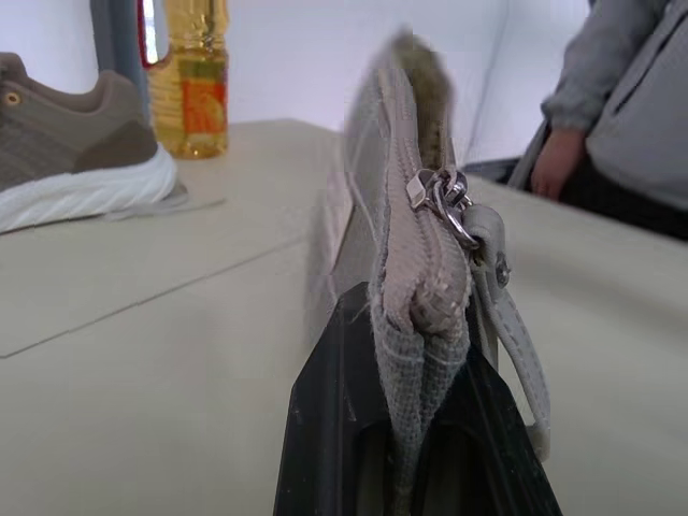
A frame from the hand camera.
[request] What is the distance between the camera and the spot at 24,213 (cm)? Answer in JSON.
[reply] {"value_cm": 32.2}
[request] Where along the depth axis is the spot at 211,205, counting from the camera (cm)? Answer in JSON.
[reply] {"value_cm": 42.3}
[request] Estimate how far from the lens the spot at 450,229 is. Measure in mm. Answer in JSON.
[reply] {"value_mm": 74}
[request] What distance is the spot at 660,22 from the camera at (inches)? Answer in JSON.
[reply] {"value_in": 26.4}
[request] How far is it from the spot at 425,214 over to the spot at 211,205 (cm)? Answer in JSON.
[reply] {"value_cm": 37.9}
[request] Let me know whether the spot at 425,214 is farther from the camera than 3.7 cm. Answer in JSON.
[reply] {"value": true}
